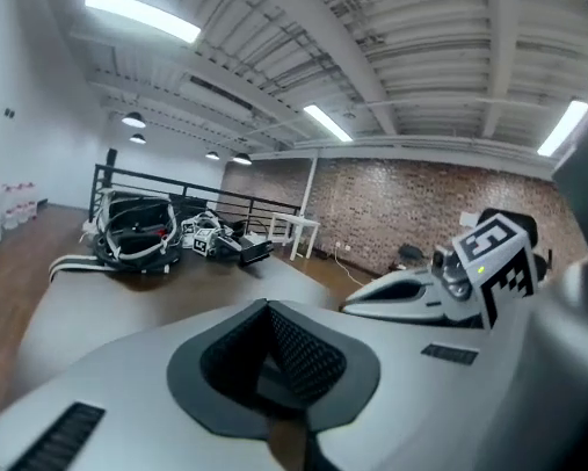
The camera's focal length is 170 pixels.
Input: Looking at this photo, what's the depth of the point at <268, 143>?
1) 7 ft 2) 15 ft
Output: 2) 15 ft
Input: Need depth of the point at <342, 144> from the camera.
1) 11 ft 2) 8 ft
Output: 1) 11 ft
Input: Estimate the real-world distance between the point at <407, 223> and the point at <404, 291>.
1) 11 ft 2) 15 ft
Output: 1) 11 ft
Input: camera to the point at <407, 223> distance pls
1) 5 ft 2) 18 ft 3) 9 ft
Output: 3) 9 ft
